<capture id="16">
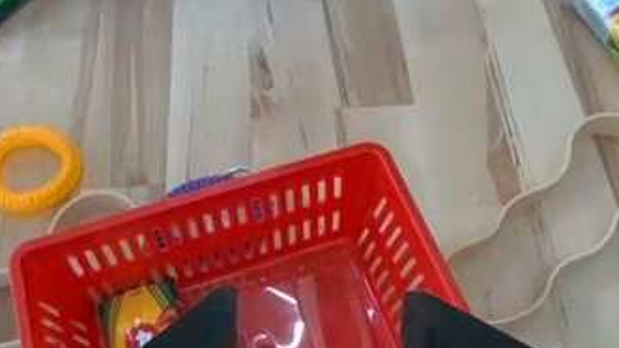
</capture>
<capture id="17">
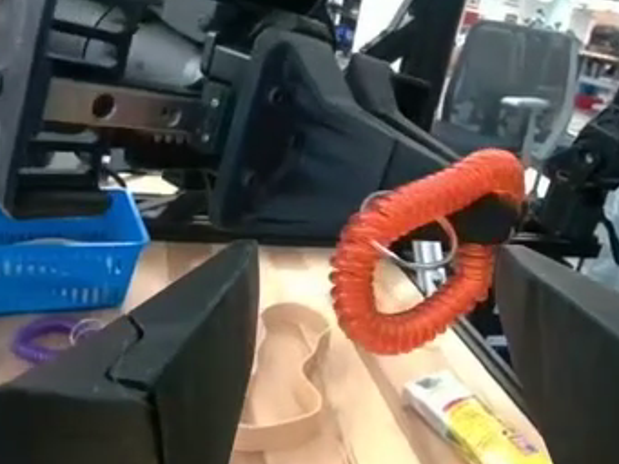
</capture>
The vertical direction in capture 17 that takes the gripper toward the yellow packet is down.
